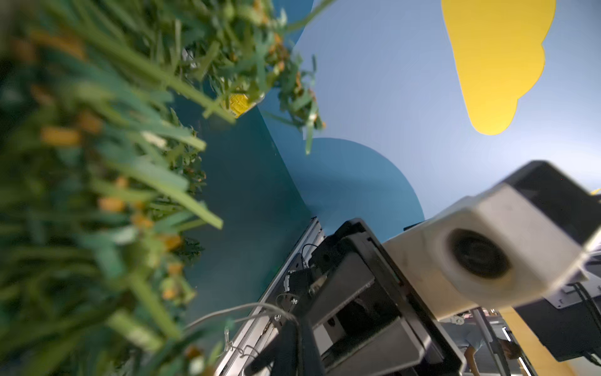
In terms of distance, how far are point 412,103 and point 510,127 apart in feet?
0.74

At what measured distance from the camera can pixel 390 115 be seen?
0.58m

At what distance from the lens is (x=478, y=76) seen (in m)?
0.49

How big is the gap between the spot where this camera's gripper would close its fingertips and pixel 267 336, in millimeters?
355

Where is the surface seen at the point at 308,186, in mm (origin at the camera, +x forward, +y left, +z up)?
(736, -41, 50)

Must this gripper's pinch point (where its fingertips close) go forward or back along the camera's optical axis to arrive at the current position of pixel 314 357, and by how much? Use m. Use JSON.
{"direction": "back", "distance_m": 0.026}

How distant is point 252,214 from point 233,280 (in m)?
0.14

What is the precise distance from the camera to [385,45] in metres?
0.52

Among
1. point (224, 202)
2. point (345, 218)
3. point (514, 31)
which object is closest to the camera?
point (224, 202)

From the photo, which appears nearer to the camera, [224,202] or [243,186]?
[224,202]

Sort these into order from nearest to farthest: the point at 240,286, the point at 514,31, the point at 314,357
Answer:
the point at 314,357 < the point at 240,286 < the point at 514,31

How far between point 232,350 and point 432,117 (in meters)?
0.65

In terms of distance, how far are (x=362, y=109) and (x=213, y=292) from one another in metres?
0.56

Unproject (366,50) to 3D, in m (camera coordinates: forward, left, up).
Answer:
(0.540, -0.180, 0.365)

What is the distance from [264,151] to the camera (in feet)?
1.92

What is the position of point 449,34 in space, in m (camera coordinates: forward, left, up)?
(0.477, -0.347, 0.356)

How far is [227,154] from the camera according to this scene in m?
0.46

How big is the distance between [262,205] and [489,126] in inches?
22.88

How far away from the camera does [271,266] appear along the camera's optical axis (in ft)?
1.55

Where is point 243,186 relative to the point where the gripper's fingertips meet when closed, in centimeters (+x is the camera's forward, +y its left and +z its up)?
(37.3, 11.8, 8.2)

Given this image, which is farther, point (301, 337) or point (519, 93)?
point (519, 93)

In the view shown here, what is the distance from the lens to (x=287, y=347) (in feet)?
0.25

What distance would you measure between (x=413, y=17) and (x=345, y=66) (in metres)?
0.17

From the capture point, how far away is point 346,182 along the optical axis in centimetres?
68.7

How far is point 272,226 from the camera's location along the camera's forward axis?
0.52 meters

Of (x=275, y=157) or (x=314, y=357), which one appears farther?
(x=275, y=157)

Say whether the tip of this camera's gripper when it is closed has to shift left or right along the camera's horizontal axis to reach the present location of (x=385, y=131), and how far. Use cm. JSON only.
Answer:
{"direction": "right", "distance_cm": 25.1}
